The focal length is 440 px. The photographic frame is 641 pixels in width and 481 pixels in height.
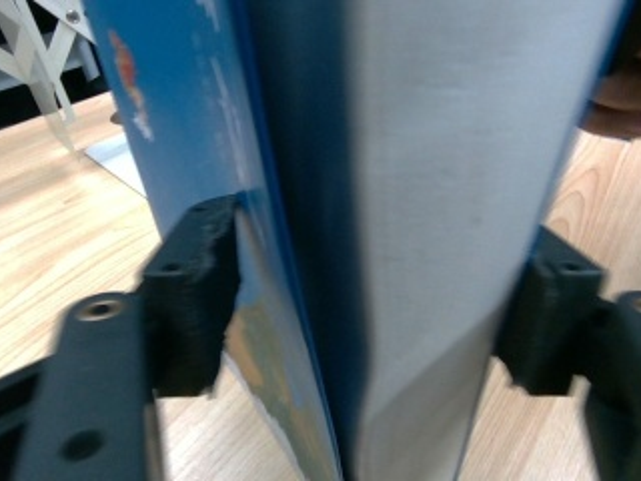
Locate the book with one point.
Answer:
[417, 181]

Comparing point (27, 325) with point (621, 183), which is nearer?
point (27, 325)

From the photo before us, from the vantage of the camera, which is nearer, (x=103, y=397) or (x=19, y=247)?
(x=103, y=397)

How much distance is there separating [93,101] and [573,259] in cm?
51.8

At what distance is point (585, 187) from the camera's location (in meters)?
0.314

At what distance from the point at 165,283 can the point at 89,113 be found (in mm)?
452

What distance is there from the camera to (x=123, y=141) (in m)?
0.392

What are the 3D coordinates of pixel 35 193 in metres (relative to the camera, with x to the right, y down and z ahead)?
(-0.221, -0.036, 0.334)

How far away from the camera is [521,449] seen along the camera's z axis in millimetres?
174

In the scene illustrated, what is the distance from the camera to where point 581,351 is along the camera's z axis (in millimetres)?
81

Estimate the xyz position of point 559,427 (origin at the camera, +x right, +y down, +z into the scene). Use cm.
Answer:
(10.0, 7.8, 18.0)

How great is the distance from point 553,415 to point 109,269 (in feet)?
0.819

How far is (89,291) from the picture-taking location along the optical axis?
0.251 metres

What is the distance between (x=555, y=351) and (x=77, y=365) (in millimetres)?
81

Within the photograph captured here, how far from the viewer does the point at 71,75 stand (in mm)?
1929

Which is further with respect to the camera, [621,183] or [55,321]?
[621,183]

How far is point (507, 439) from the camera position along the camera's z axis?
0.177 m

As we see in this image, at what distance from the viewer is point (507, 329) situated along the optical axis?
87 millimetres
